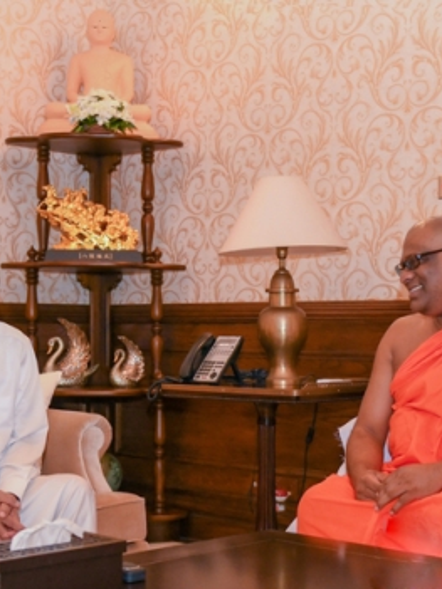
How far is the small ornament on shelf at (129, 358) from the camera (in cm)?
490.6
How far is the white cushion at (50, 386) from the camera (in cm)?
363.5
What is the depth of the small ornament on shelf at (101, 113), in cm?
476.2
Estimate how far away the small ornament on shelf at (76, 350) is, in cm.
487.3
